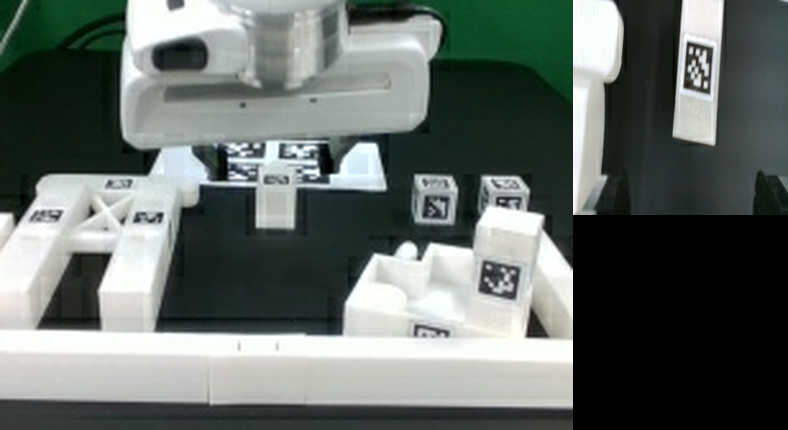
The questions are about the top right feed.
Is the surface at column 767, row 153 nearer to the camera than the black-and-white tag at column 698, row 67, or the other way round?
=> The black-and-white tag at column 698, row 67
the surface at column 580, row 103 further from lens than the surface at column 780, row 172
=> No
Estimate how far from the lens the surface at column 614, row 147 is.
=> 13.4 centimeters
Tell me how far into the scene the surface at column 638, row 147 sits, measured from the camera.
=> 13.5 centimeters
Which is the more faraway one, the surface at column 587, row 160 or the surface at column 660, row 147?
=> The surface at column 660, row 147
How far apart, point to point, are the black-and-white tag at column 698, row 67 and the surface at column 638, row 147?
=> 6.6 centimeters
